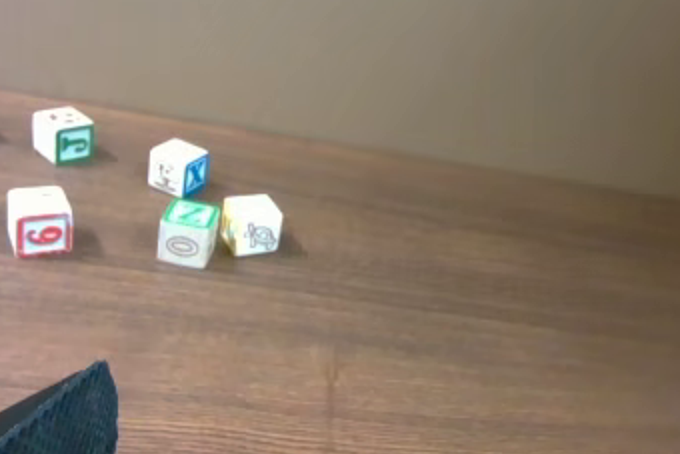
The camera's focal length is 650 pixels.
> From the camera's view, does the gripper sit left or right of the white cube at column 253, row 217? Format: JSON
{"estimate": "right"}
> Along the image's horizontal axis, which side of the green-faced cube at column 191, row 219 do the jaws fall on? Format: JSON
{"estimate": "right"}
